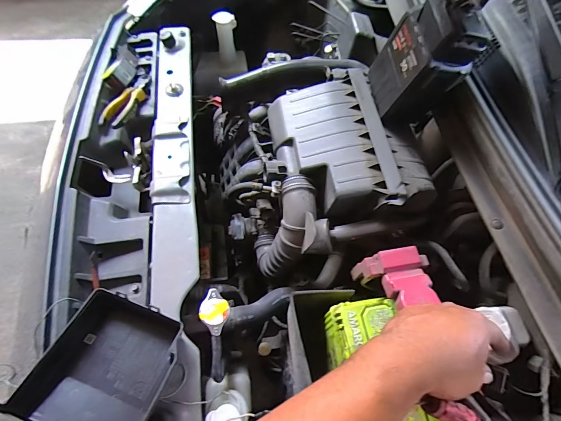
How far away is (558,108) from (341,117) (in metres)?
0.28

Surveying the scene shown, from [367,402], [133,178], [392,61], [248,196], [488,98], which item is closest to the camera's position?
[367,402]

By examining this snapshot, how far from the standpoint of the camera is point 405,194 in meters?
0.48

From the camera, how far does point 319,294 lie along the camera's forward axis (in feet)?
1.67

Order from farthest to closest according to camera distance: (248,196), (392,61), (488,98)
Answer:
1. (248,196)
2. (392,61)
3. (488,98)

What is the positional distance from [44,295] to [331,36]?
33.51 inches

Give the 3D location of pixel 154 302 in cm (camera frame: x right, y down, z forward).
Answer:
(-19.0, 13.8, 50.0)

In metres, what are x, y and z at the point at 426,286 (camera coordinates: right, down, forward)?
(0.186, 0.096, 0.422)

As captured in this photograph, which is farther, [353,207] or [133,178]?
[133,178]

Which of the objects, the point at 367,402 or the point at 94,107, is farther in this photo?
the point at 94,107

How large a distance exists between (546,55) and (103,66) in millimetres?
768

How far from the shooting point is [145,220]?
0.56m

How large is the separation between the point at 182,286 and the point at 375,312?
285 mm

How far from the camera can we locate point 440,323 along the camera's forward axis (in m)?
0.32

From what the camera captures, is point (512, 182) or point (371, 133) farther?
point (371, 133)

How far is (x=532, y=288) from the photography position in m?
0.43

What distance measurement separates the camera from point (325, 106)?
0.57 m

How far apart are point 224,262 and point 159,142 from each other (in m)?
0.34

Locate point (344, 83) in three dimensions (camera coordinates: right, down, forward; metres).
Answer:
(0.112, -0.222, 0.581)

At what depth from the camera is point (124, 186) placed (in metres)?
0.64

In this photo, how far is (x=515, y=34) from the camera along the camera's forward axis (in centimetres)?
51.0

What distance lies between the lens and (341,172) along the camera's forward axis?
1.673 ft

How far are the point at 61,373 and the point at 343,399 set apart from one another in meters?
0.39
